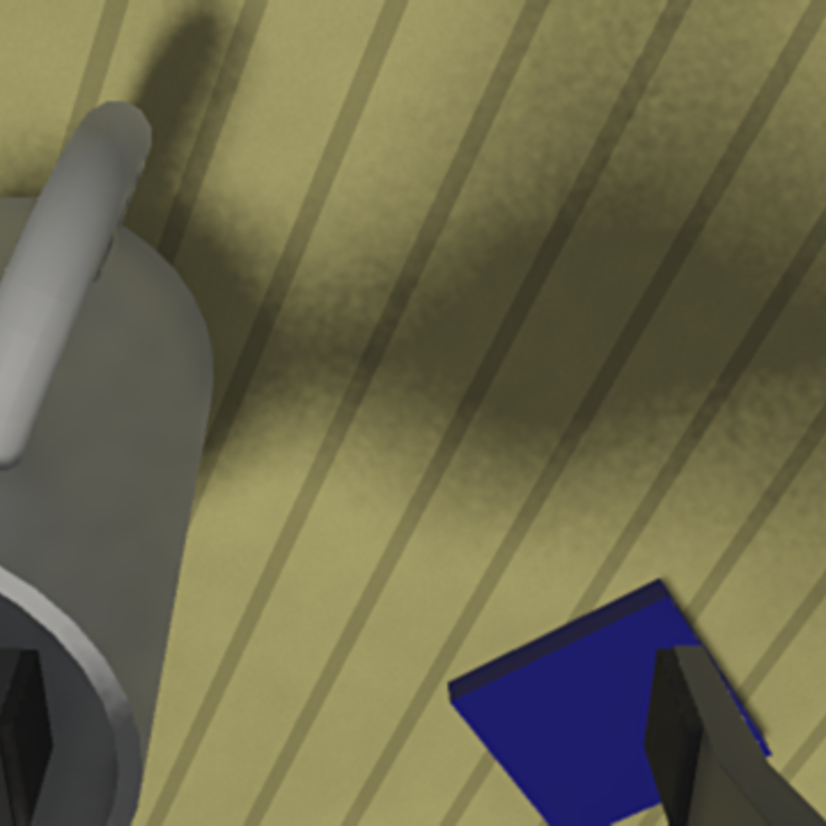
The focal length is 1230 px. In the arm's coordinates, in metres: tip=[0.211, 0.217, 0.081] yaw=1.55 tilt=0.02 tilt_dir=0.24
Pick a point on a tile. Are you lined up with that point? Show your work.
Tile: at (581, 707)
Spot straight below the gripper: (339, 402)
Error right in the picture ≈ 0.053 m
Error up in the picture ≈ -0.074 m
Picture right, in the arm's axes = (cos(yaw), sin(yaw)) = (cos(1.55), sin(1.55)) = (0.021, 1.000)
Picture up, in the arm's axes = (-sin(yaw), cos(yaw)) = (-1.000, 0.021)
Move = error right × picture right + error up × picture up = 0.053 × (0.021, 1.000) + (-0.074) × (-1.000, 0.021) = (0.075, 0.051) m
New position = tip + move = (0.211, 0.217) + (0.075, 0.051) = (0.286, 0.268) m
Distance to move = √(0.075² + 0.051²) = 0.091 m
Lined up (within 0.02 m)? 0.091 ≥ 0.02, so no
